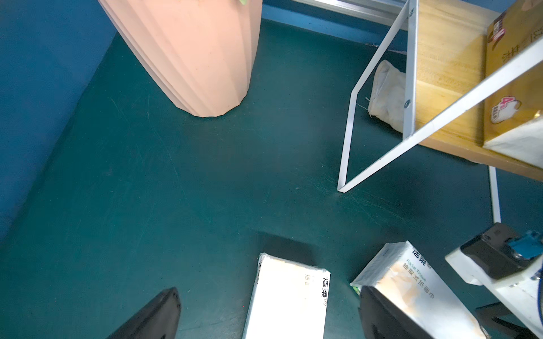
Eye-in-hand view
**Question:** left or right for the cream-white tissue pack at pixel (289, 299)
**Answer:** right

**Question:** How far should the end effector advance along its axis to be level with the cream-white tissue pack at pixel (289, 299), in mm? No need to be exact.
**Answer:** 74

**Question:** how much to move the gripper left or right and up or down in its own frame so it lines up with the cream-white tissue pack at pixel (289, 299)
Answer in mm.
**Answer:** 24 to the right; 129 down

